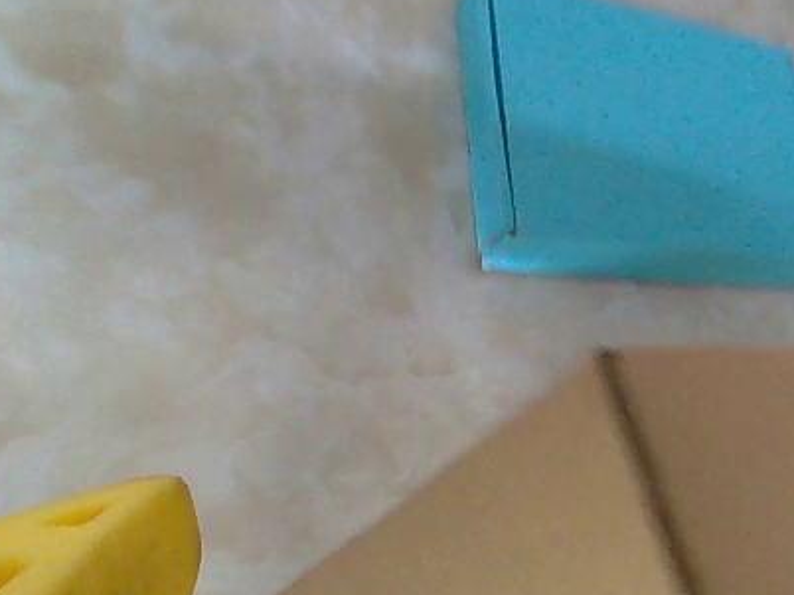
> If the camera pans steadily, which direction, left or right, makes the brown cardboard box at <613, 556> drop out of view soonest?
left
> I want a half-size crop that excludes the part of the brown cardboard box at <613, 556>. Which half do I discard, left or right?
right
